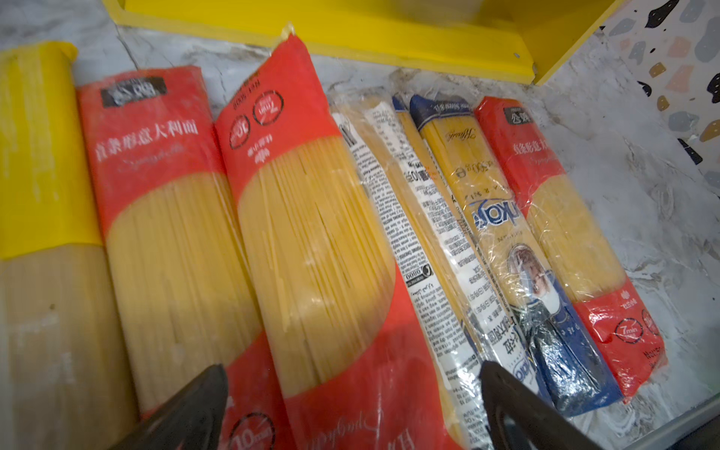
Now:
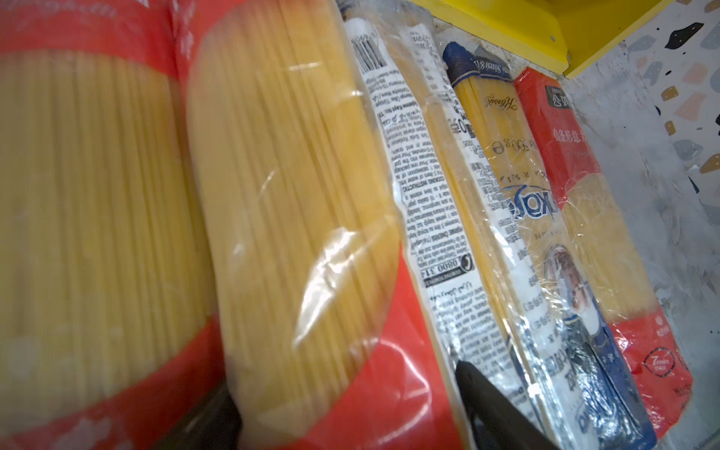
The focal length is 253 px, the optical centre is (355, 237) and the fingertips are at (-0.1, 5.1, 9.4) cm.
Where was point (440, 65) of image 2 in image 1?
[397, 130]
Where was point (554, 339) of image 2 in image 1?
[493, 318]
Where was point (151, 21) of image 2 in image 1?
[202, 141]
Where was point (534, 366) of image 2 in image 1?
[481, 339]
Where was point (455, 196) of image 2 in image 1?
[413, 226]
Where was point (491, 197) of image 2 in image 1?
[438, 225]
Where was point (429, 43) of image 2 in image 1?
[388, 115]
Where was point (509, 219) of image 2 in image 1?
[456, 237]
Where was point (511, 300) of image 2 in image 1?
[459, 294]
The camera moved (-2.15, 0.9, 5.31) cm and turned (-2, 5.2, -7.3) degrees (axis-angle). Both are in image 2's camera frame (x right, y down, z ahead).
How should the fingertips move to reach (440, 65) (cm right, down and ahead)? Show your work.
In image 1: (397, 130)
Lens distortion: small
With the camera's turn undone = (397, 130) rotated by (2, -5.2, 7.3) degrees = (388, 126)
Shift in y = 126 - 65 = 61 px
Pixels from centre = 126 - 237 = -111 px
Depth = (focal length * move down - pixels from centre * move ahead) / shift = (253 * 0.9 - (-111) * 5.31) / 61 = (227.7 - (-589.41)) / 61 = 817.11 / 61 = 13.4 cm
Right of the camera ~ 4.5 cm
Down from the camera ~ -8.5 cm
Offset = (right, down, depth) - fingertips = (4.5, -8.5, 13.4) - (-0.1, 5.1, 9.4) = (4.6, -13.6, 4.0) cm
Between the fingers? no
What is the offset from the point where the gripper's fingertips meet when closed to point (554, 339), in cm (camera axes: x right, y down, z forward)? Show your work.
In image 1: (493, 318)
Lens distortion: small
With the camera's turn undone = (493, 318) rotated by (2, -5.2, 7.3) degrees = (453, 320)
Shift in x = 453 - 554 = -101 px
Pixels from centre = 453 - 355 = 98 px
Depth = (focal length * move right - pixels from centre * move ahead) / shift = (253 * (-2.15) - 98 * 5.31) / (-101) = (-543.95 - 520.38) / (-101) = -1064.33 / (-101) = 10.5 cm
Right of the camera ~ 8.3 cm
Down from the camera ~ 3.9 cm
Offset = (right, down, depth) - fingertips = (8.3, 3.9, 10.5) - (-0.1, 5.1, 9.4) = (8.4, -1.2, 1.1) cm
Between the fingers? no
